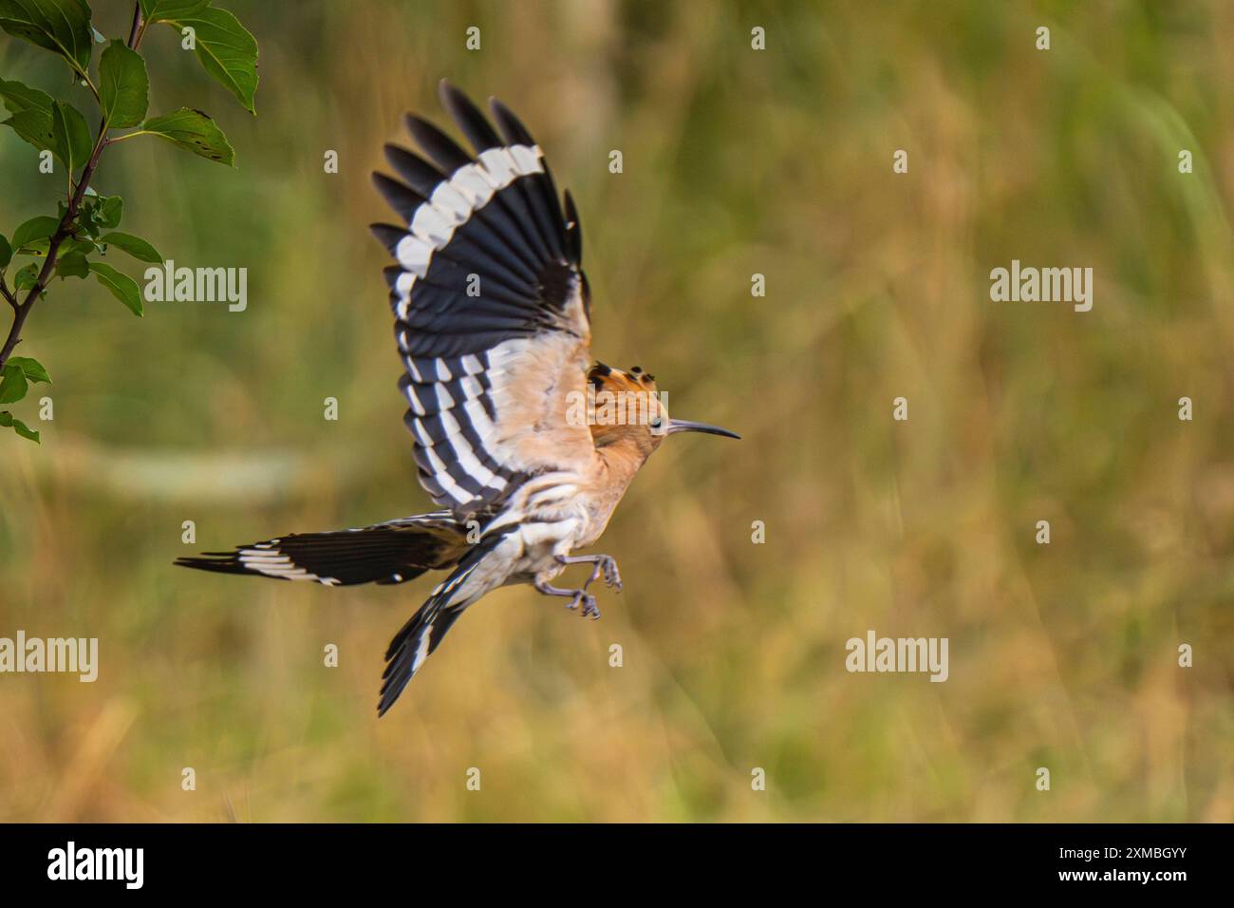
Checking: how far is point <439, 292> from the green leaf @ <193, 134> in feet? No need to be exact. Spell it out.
One foot
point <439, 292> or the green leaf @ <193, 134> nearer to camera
The green leaf @ <193, 134>
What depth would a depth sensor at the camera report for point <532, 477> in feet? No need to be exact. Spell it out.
Four feet
